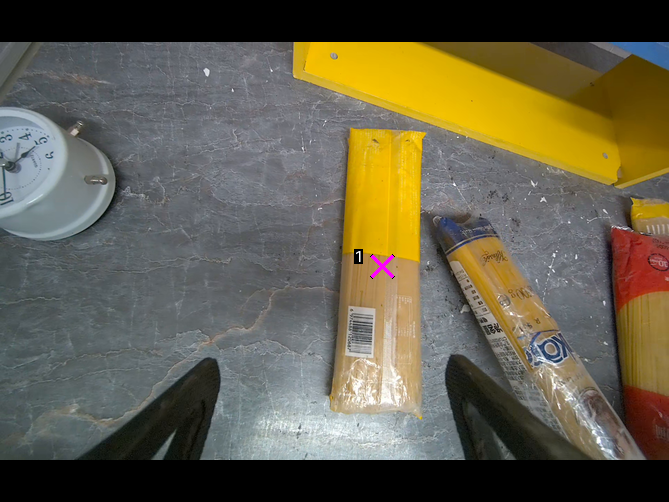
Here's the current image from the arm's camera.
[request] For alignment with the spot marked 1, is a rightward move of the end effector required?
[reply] Yes.
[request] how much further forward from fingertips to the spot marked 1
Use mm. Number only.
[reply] 124
